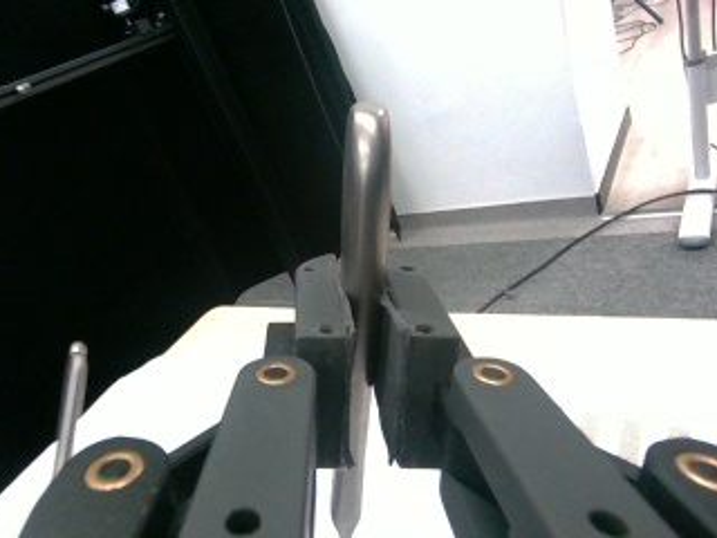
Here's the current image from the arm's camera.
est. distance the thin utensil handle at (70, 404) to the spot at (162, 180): 1.34m.
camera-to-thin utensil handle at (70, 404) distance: 0.23m.
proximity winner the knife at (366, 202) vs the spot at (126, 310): The knife at (366, 202).
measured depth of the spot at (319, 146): 1.46m.
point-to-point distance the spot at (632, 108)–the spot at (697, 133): 0.89m.
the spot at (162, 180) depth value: 1.44m.
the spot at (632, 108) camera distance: 2.35m.
